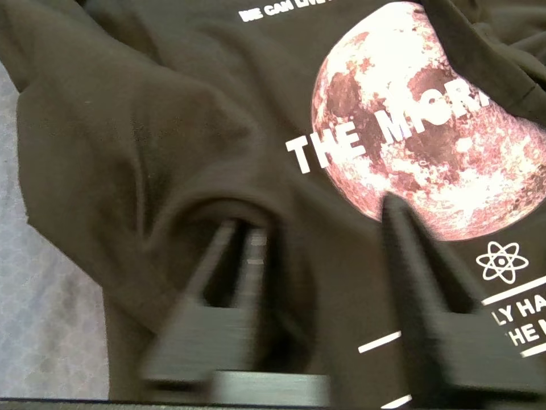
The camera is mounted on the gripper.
Prompt: Depth to the spot at pixel (424, 106), please. In centimeters, please. No need to be exact. Spell it out.
Response: nineteen centimetres

Prompt: Of the spot at pixel (111, 86) and the spot at pixel (545, 118), which lies nearer to the camera?
Response: the spot at pixel (111, 86)

Prompt: I'd like the distance from the camera to the white text at (385, 130). In centimeters, please. No need to be exact. Spell it out.
Response: nineteen centimetres

